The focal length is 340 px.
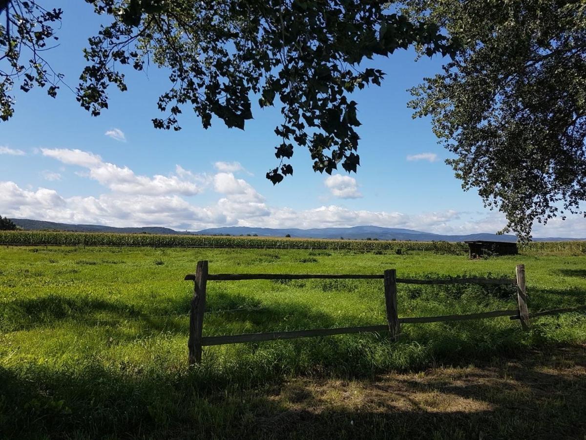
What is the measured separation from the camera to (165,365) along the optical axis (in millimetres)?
5312

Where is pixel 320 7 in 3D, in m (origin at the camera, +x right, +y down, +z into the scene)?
(0.37, -2.81, 4.51)

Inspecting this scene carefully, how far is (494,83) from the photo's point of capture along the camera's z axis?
512 inches

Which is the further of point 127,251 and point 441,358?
point 127,251

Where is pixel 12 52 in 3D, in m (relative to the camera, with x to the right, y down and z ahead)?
(-5.86, -3.50, 7.12)

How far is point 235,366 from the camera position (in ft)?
17.6

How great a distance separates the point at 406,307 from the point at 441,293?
8.57 feet

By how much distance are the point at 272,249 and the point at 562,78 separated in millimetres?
44400

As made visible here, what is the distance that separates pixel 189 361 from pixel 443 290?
35.5 feet

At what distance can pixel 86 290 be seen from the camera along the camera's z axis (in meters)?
13.5

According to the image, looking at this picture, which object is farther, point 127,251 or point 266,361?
point 127,251

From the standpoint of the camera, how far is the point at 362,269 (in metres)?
24.9

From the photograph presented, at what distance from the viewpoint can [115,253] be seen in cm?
3778

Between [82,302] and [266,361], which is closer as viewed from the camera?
[266,361]

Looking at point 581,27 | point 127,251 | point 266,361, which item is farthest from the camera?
point 127,251

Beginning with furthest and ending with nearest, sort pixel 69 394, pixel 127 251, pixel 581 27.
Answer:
1. pixel 127 251
2. pixel 581 27
3. pixel 69 394

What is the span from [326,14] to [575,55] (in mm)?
13466

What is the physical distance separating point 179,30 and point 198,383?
8.34 m

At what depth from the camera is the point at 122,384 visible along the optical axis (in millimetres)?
4461

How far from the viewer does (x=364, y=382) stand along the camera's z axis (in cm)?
533

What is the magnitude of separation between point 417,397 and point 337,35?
4.96 metres

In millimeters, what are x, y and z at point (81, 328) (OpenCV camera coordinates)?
(-4881, 2494, 7855)

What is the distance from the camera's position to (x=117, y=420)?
3910 mm
